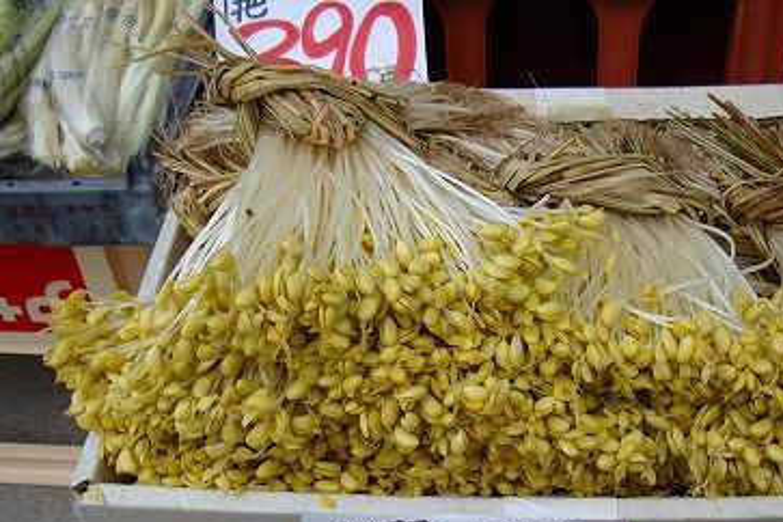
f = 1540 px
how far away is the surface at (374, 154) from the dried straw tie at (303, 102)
about 5.2 cm
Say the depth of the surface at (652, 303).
about 88.3 cm
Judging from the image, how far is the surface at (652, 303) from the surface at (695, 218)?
about 8.6 cm
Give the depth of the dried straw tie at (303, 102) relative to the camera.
about 91.0 cm
